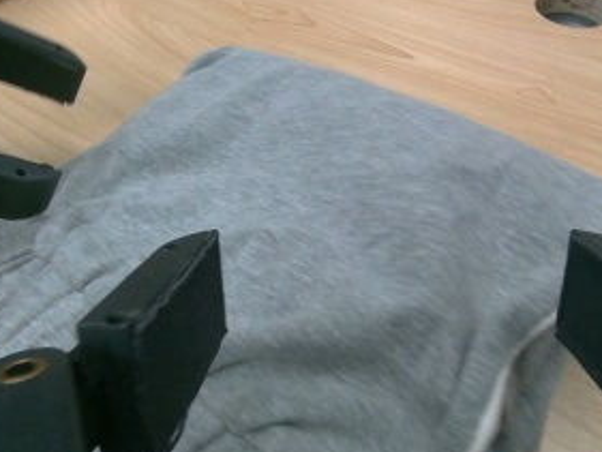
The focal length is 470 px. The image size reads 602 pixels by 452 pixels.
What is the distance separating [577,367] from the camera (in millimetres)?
152

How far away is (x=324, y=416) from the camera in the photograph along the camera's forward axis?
0.350ft

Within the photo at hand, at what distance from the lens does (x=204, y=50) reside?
29.7 cm

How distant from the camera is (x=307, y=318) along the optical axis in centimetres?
11.9

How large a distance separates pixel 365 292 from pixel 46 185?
0.124 metres

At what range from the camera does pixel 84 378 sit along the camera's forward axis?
0.065 m

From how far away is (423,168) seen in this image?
0.146 meters

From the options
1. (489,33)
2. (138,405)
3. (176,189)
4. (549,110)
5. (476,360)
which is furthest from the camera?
(489,33)

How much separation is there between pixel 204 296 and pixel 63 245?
95 mm

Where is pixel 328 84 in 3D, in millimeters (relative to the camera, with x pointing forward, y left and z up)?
(198, -12, 60)

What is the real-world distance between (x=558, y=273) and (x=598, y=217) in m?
0.032

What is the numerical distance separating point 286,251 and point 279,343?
0.034 meters

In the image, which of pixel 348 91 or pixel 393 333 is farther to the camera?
pixel 348 91

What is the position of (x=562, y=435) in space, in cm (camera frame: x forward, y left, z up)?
(14.1, -8.4, -6.8)

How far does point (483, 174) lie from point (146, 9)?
0.939 feet

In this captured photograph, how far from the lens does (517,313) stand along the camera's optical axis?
11.4cm

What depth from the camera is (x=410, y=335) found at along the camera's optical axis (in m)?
0.111

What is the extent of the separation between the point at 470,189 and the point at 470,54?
16.0 cm

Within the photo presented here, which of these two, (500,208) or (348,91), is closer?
(500,208)

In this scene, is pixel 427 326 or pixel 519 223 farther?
pixel 519 223

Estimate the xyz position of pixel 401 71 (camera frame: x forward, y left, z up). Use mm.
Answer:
(263, -58, 89)

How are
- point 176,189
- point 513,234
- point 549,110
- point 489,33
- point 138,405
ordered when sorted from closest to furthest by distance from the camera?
point 138,405 → point 513,234 → point 176,189 → point 549,110 → point 489,33

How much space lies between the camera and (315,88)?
198 mm
